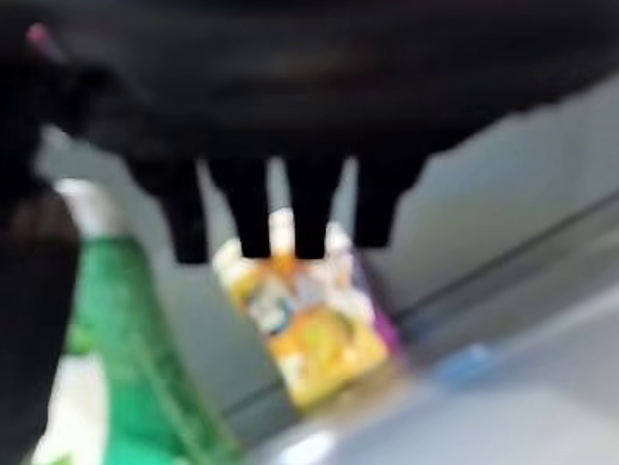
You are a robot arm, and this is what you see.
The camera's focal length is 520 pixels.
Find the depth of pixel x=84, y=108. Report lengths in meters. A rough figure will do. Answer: 0.06 meters
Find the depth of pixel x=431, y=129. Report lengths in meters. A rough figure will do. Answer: 0.07 meters
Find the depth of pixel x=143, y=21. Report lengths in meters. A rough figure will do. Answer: 0.05 meters
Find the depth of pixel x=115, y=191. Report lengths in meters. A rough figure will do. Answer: 0.32 meters
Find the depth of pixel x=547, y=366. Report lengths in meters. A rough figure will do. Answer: 0.06 meters
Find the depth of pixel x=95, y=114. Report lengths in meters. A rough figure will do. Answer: 0.06 meters
